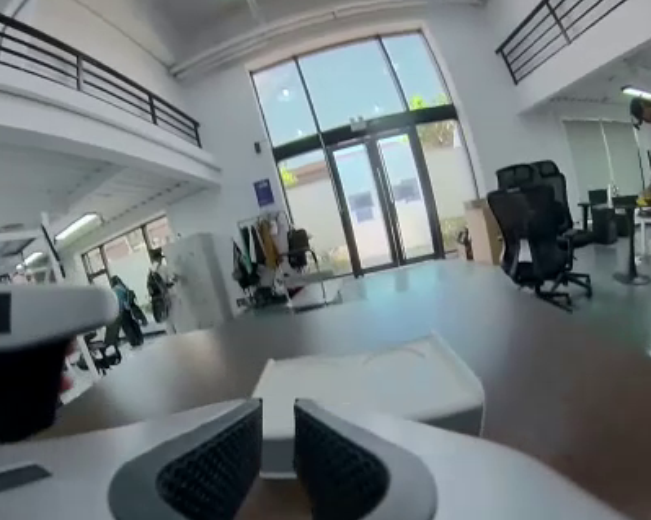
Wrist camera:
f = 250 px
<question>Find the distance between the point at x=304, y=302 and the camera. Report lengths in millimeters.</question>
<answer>The point at x=304, y=302 sits about 3281 millimeters away.</answer>
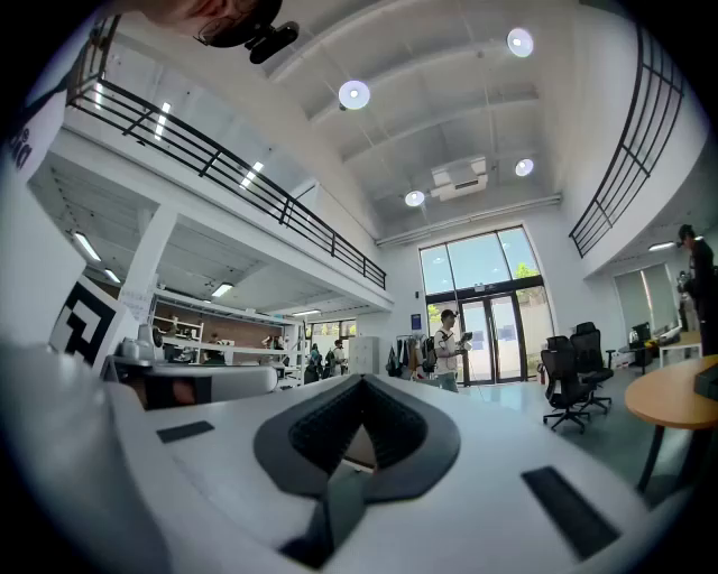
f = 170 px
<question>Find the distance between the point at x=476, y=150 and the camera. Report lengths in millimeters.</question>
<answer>The point at x=476, y=150 sits about 3459 millimeters away.</answer>
